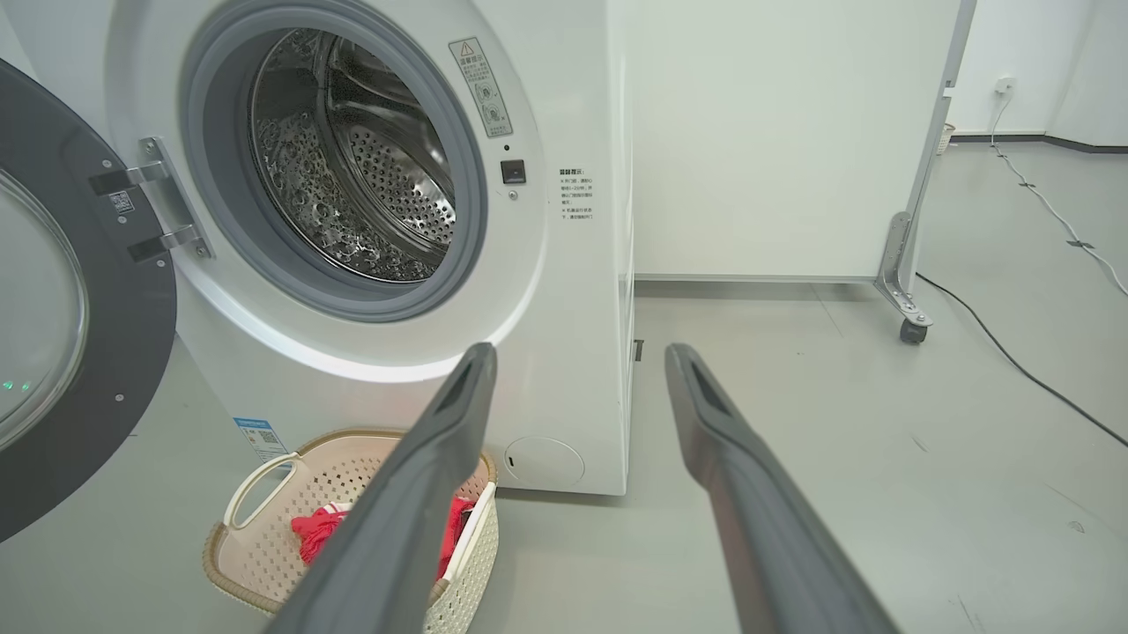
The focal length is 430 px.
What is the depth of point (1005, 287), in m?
1.024
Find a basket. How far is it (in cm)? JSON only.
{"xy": [252, 562], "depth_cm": 48.6}
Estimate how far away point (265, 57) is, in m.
0.439
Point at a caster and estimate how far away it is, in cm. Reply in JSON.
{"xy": [914, 333], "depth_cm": 86.1}
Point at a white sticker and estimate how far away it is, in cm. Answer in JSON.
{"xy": [577, 190], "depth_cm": 38.7}
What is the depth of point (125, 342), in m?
0.430
